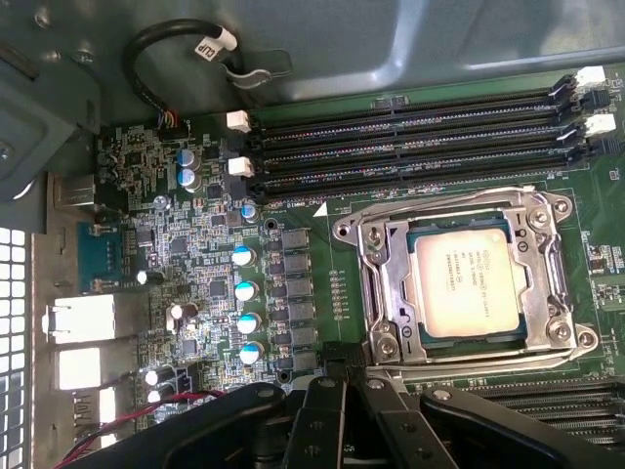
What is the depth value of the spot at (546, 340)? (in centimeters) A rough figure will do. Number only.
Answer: 15
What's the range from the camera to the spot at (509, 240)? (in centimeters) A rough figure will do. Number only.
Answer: 16
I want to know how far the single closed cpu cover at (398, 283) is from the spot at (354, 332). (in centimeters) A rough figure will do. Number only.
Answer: 3
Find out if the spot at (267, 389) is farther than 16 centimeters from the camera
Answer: No
